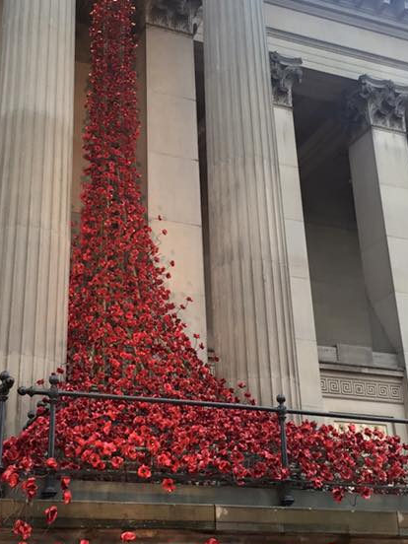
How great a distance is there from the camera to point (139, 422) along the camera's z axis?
963 centimetres

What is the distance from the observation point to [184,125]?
17680 millimetres

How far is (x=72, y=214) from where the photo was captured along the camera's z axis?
17.1 meters

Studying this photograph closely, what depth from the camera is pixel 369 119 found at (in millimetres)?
22353

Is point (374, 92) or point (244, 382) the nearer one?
point (244, 382)

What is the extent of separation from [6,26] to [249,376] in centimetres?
714

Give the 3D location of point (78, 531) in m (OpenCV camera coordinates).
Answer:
(-1.18, 2.44, 7.26)

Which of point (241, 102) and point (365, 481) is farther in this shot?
point (241, 102)

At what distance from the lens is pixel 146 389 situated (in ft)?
39.2

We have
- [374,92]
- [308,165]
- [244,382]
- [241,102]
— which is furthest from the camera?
[308,165]

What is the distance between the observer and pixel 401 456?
35.7 feet

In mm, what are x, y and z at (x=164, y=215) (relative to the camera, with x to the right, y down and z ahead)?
(-848, -1203, 16235)

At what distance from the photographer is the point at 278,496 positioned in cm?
913

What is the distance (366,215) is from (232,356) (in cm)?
1061

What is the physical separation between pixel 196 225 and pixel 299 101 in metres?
8.97

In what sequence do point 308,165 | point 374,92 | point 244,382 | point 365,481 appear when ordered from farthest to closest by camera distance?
point 308,165 → point 374,92 → point 244,382 → point 365,481

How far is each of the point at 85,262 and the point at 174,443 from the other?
5182 mm

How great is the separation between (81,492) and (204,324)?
787 centimetres

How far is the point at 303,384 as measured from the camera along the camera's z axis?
17.5 metres

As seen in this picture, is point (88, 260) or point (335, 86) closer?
point (88, 260)

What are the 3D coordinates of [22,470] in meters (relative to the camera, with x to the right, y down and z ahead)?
(-1.89, 2.07, 7.99)

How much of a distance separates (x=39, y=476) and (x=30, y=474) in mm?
122

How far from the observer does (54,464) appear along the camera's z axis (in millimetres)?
7349
